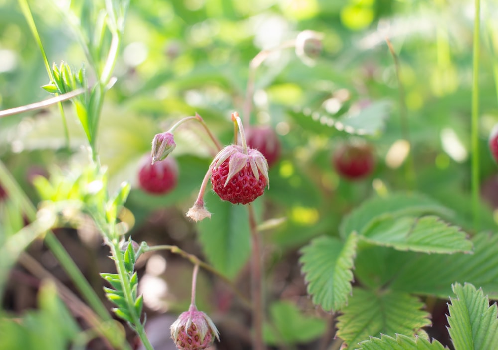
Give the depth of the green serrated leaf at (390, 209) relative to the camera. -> 20 cm
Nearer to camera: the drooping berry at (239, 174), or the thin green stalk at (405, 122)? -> The drooping berry
